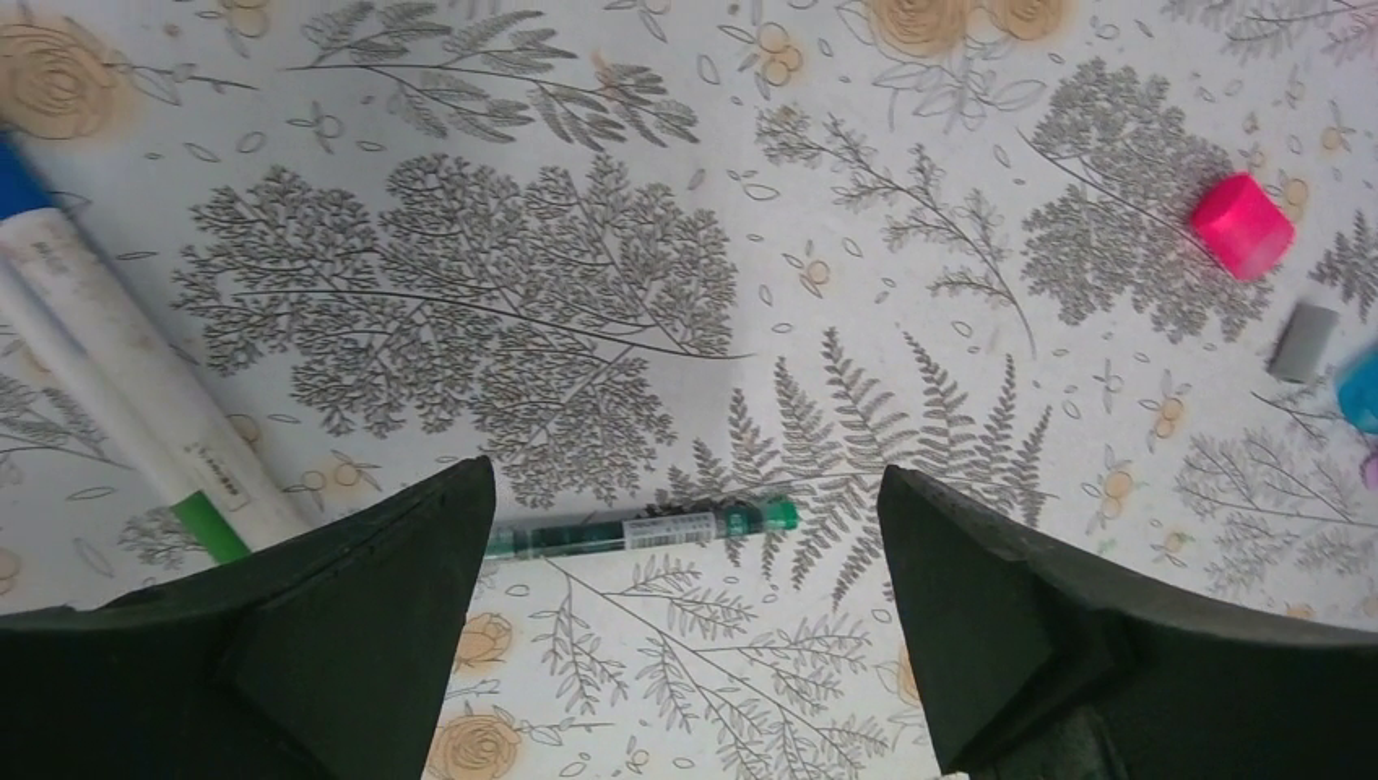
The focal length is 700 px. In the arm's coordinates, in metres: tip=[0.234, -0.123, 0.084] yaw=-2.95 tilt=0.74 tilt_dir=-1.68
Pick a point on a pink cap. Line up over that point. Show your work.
Pink cap: pixel (1247, 231)
Spot straight below the gripper: (622, 417)
Offset right in the image ≈ 0.227 m
Offset up in the image ≈ 0.060 m
Image right, in the arm's axes = (cos(yaw), sin(yaw)) = (cos(-2.95), sin(-2.95)) = (-0.982, -0.190)
Image up, in the arm's axes = (-sin(yaw), cos(yaw)) = (0.190, -0.982)
Move = offset right × image right + offset up × image up = 0.227 × (-0.982, -0.190) + 0.060 × (0.190, -0.982) = (-0.212, -0.102) m
Target = tip + move = (0.234, -0.123) + (-0.212, -0.102) = (0.022, -0.225) m
Length of the move = √((-0.212)² + (-0.102)²) = 0.235 m
Lined up before the move (within 0.02 m)? 0.235 ≥ 0.02, so no
